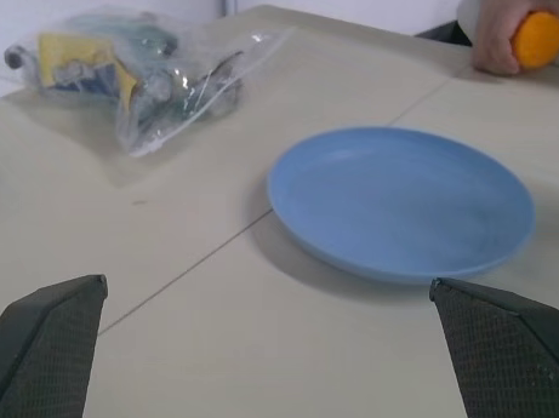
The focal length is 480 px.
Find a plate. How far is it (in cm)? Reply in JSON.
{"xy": [401, 204], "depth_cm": 37.0}
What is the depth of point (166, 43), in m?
0.511
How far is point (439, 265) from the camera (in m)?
0.312
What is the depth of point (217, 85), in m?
0.477
